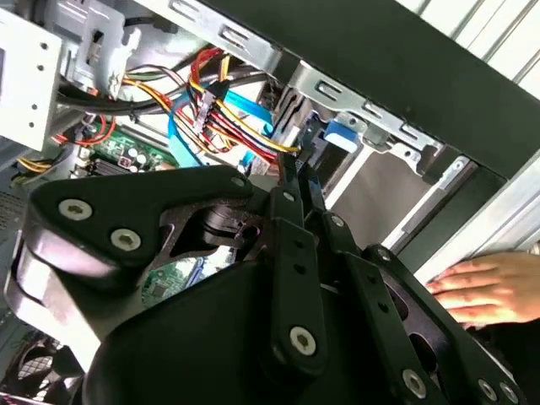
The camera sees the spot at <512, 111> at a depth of 6.0 in.
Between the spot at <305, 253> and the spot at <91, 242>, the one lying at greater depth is the spot at <305, 253>.
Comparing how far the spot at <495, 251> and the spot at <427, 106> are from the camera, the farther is the spot at <495, 251>.
